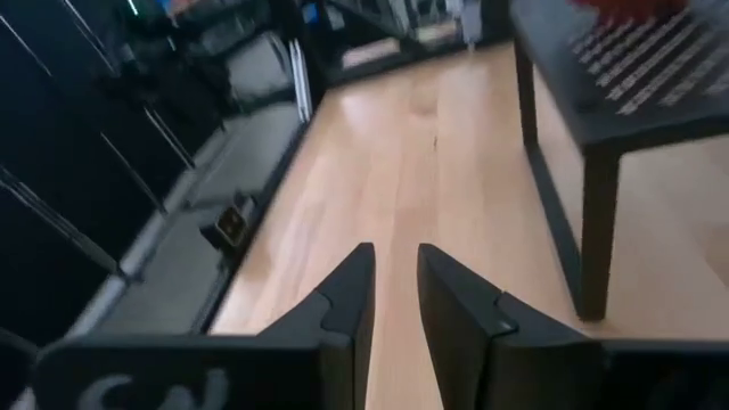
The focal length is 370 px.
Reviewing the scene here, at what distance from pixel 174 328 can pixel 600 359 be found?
417mm

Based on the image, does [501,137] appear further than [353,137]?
No

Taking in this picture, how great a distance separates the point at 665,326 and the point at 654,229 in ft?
0.25

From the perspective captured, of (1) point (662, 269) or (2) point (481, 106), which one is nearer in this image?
(1) point (662, 269)

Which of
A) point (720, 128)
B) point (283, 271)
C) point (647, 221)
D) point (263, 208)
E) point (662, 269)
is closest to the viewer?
point (720, 128)

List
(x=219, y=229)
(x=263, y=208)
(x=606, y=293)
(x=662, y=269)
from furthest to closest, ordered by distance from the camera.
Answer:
(x=263, y=208) → (x=219, y=229) → (x=662, y=269) → (x=606, y=293)

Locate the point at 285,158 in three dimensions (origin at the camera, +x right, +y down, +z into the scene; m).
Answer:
(-0.112, -0.067, 0.538)

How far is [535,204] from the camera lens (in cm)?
32.3

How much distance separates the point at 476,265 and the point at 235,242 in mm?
283

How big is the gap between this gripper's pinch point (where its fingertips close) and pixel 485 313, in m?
0.04

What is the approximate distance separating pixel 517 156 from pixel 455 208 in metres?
0.09

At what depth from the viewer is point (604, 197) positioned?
181mm

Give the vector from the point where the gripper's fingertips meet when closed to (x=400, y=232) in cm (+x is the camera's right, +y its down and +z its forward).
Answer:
(2.6, 0.9, 24.6)

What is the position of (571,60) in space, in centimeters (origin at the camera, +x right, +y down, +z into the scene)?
(11.5, -7.9, 20.0)

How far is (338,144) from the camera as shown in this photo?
51.0 centimetres

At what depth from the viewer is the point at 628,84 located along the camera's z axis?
170 millimetres

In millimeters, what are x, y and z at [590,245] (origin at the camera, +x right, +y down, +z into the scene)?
(128, 23, 204)

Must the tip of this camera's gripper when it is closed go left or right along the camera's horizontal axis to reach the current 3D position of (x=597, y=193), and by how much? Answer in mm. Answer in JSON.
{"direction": "right", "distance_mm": 105}

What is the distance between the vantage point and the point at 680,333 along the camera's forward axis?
21.9 centimetres

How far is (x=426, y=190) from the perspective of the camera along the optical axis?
0.38 meters

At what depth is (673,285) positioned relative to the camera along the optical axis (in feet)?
0.78

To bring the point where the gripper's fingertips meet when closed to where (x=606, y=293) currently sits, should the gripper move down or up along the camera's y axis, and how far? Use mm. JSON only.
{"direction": "down", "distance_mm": 36}

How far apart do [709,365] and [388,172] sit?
15.61 inches

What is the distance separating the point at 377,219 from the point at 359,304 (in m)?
0.31

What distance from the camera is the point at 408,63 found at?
61.0cm

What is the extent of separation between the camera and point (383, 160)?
1.471ft
